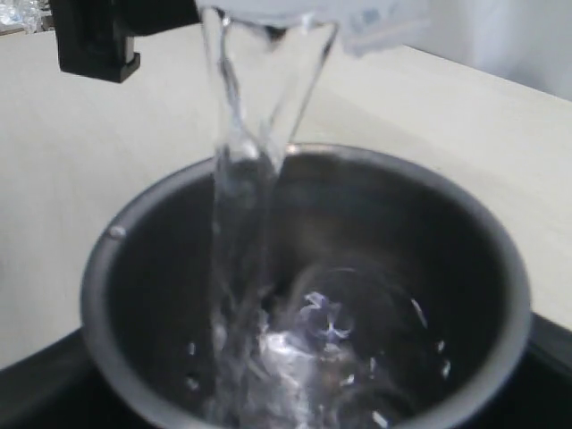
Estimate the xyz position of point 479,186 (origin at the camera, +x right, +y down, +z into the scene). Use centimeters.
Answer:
(10.4, -0.5, 23.6)

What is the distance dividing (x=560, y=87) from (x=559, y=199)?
0.16 m

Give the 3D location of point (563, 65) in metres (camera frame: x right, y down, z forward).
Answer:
(0.210, -0.098, 0.335)

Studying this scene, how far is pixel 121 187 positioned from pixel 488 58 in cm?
31.5

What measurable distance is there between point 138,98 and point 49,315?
198 millimetres

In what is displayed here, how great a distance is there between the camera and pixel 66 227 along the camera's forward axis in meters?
0.20

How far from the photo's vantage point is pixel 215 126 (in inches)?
11.39

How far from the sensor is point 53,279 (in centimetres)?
17.8

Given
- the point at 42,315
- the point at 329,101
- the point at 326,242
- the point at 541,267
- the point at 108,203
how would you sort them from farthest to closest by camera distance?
1. the point at 329,101
2. the point at 108,203
3. the point at 541,267
4. the point at 42,315
5. the point at 326,242

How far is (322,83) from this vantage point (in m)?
0.35

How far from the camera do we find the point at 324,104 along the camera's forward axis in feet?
1.05

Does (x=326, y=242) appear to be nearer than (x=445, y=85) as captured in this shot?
Yes

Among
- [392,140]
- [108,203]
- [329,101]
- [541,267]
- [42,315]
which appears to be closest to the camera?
[42,315]

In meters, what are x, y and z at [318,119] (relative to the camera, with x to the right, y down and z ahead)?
(0.023, -0.052, 0.299)

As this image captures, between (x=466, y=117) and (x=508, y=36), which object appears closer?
(x=466, y=117)

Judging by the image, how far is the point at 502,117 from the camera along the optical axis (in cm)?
30.5

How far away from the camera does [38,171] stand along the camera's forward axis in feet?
0.79

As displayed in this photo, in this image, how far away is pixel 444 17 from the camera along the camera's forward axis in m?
0.39

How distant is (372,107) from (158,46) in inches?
8.95

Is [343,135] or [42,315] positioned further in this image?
[343,135]

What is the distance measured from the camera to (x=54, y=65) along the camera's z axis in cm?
37.5

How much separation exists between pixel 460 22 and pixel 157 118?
0.870 feet

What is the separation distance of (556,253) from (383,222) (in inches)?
5.43
